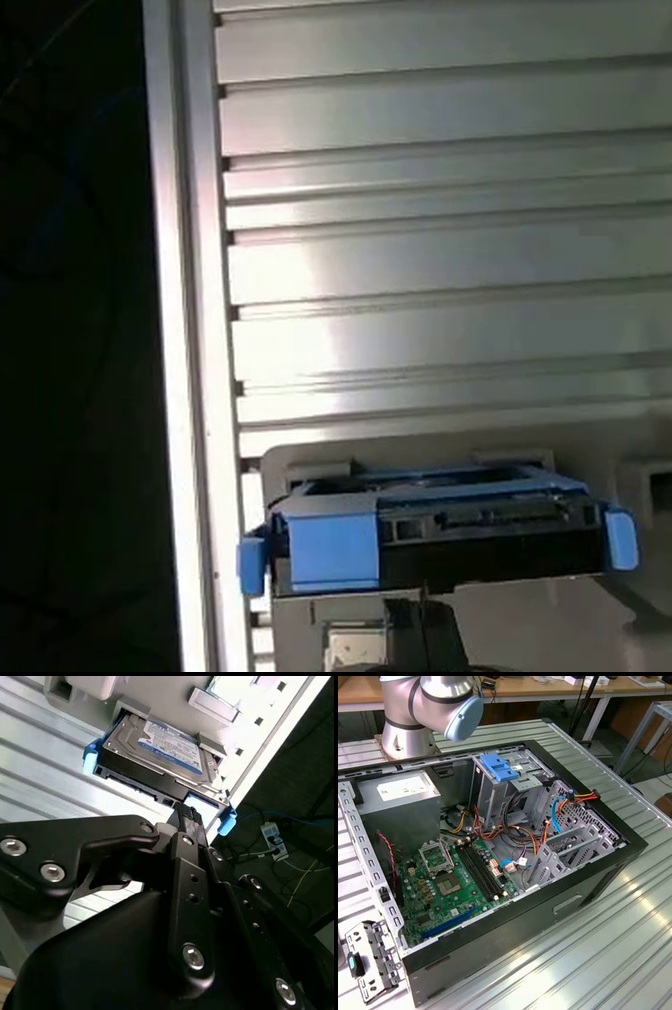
In the actual world, the disk at (433, 518) is how far from the point at (149, 73)?

~29.2 cm

hey which is further back, the point at (107, 145) or the disk at (433, 518)

the point at (107, 145)

The point at (290, 651) further away than the point at (163, 603)?

no

please estimate depth for the point at (149, 73)

~38.5 cm

Next, the distance between the point at (355, 279) and the point at (107, 145).

~100.7 cm

How far back from the lens is the point at (485, 465)?

~32.9 cm

Find the depth of the point at (660, 279).

~36.1 cm

